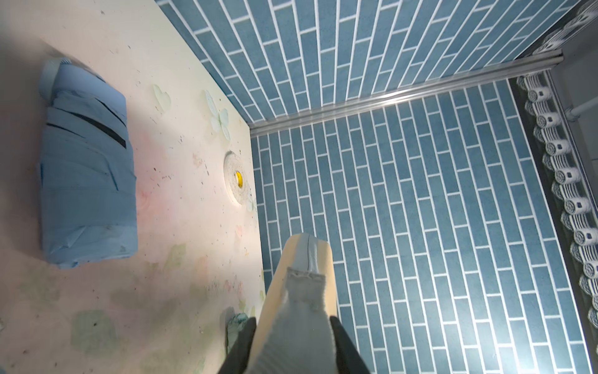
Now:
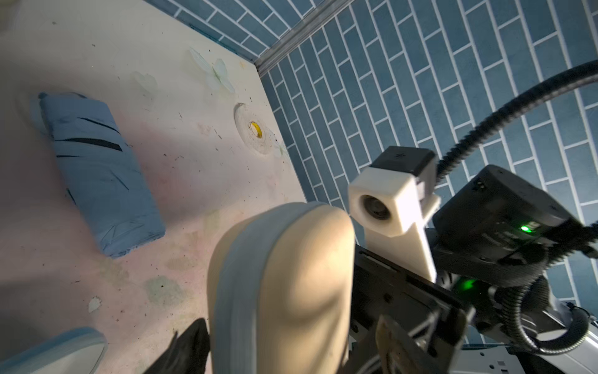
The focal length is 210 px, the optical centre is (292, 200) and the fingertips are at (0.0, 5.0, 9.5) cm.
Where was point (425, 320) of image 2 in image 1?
out of view
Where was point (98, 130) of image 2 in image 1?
[110, 118]
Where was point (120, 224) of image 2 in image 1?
[93, 227]
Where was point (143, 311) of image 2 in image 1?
[55, 357]
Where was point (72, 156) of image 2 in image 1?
[68, 131]
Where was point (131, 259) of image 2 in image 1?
[71, 276]
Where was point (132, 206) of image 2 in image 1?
[115, 211]
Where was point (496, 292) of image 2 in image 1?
out of view
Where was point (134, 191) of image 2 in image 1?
[122, 194]
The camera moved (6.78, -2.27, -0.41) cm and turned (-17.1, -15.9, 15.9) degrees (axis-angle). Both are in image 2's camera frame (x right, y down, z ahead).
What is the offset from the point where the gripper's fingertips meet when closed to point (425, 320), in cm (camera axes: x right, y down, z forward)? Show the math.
Same point in image 1: out of view, so can't triangulate
Estimated depth: about 12.0 cm
Right of the camera: about 7.7 cm
Down from the camera: about 6.4 cm
From the fingertips = (right, down, depth) - fingertips = (7.7, 6.4, 12.0) - (0.0, 5.0, 9.5) = (7.7, 1.4, 2.5) cm
Between the fingers? no
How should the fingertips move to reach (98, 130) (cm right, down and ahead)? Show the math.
Same point in image 1: (110, 118)
Lens distortion: small
Corrected for the turn = (110, 118) rotated by (17.1, 15.9, -15.9) degrees = (158, 106)
Parallax in x = 158 - 98 = 60 px
Pixels from centre = 158 - 292 = -134 px
Depth = (focal length * move right - pixels from centre * move ahead) / parallax = (210 * 6.78 - (-134) * (-0.41)) / 60 = (1423.8 - 54.94) / 60 = 1368.86 / 60 = 22.8 cm
Right of the camera: about -21.1 cm
Down from the camera: about -7.2 cm
From the fingertips = (right, down, depth) - fingertips = (-21.1, -7.2, 22.8) - (0.0, 5.0, 9.5) = (-21.1, -12.2, 13.3) cm
Between the fingers? no
